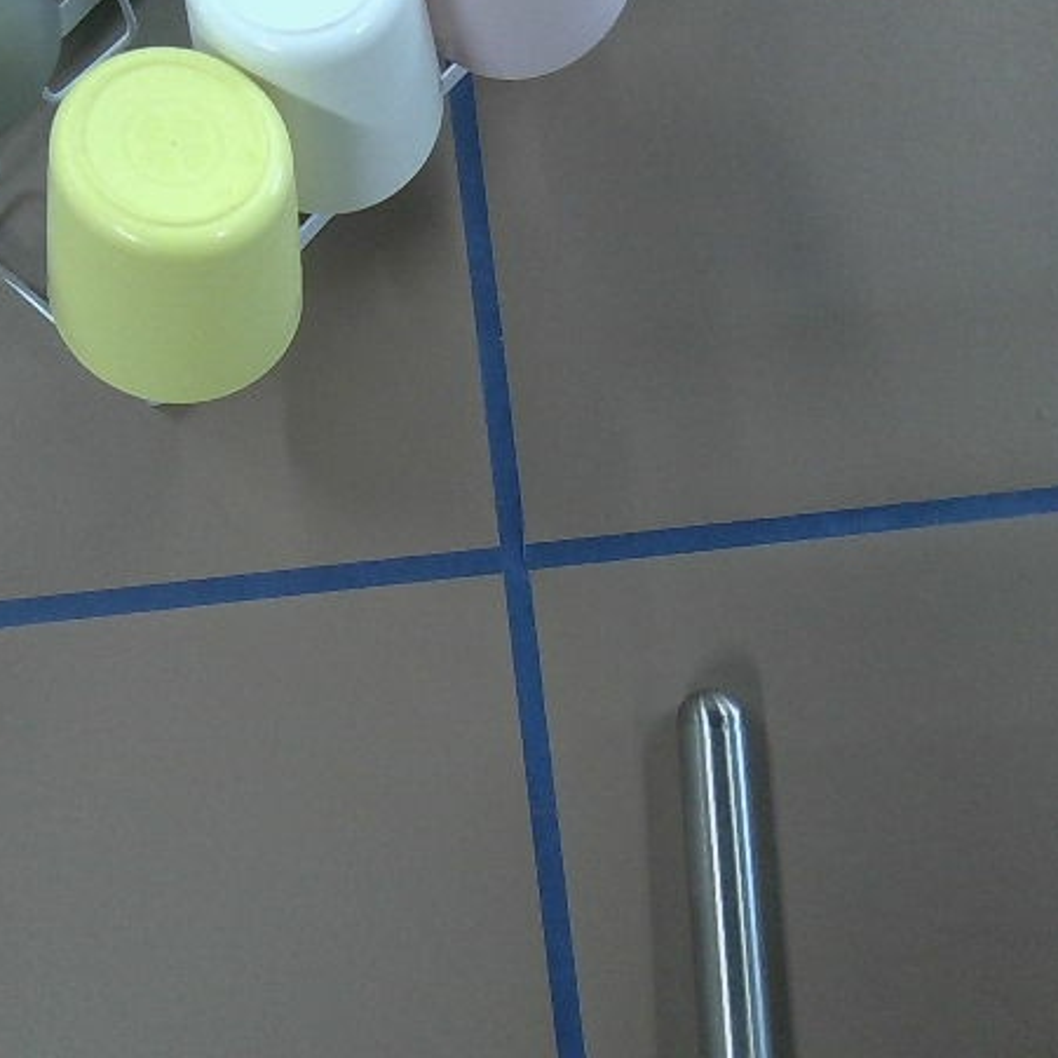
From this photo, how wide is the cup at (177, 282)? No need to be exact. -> Around 6 cm
